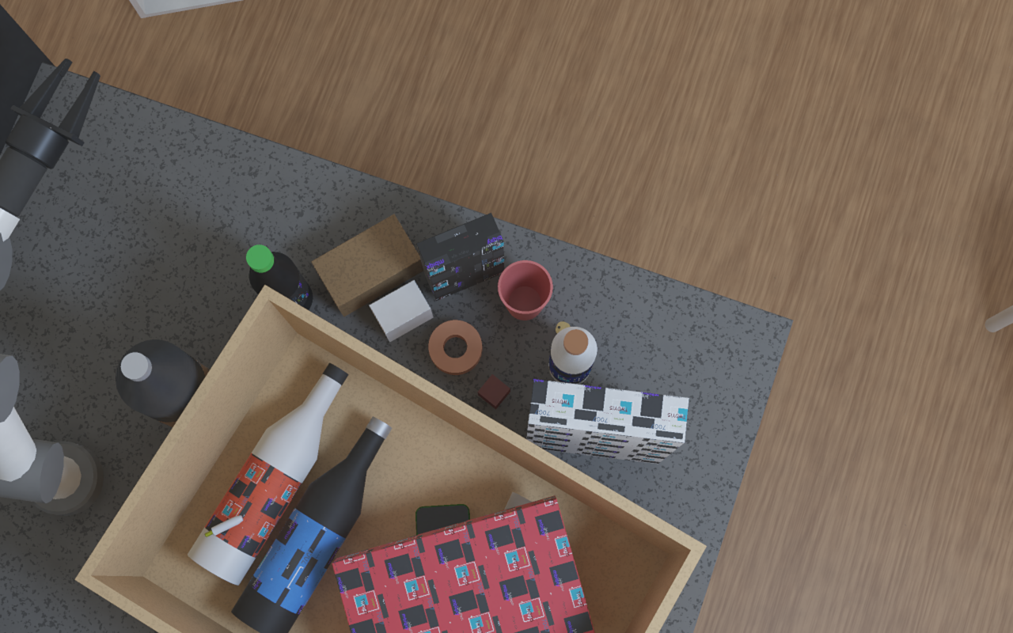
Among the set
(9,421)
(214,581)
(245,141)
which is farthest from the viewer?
(245,141)

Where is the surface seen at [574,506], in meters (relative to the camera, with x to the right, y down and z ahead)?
(0.089, 0.250, 1.731)

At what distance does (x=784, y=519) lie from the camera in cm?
245.1

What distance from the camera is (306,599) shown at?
1.663 m

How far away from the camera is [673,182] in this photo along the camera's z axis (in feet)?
8.466

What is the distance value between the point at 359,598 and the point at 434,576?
9.5 cm

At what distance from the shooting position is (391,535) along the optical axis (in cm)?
172.4

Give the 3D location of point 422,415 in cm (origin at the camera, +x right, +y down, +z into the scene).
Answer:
(-11.2, 13.1, 175.5)

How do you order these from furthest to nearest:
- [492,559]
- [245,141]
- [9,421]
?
[245,141] → [492,559] → [9,421]

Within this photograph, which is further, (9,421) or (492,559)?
(492,559)

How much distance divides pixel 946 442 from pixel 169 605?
59.55 inches

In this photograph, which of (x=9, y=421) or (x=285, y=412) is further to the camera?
(x=285, y=412)

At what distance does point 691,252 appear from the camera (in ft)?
8.374

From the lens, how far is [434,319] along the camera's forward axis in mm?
1784

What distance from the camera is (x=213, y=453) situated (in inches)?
67.35

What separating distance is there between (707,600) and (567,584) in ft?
2.952

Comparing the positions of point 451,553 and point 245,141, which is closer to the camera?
point 451,553

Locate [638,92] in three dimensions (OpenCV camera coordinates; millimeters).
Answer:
(261, -444, 2617)

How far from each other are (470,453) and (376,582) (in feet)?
0.763

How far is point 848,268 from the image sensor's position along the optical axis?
254.5 cm

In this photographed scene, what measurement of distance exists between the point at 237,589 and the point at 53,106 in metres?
0.722

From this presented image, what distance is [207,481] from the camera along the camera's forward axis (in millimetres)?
1739

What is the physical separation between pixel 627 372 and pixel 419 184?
0.939 m
